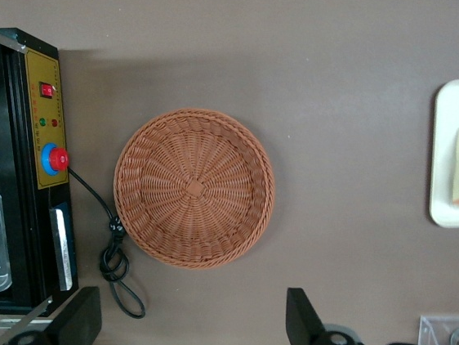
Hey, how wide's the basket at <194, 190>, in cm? 28.8 cm
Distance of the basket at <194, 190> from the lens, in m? 0.611 m
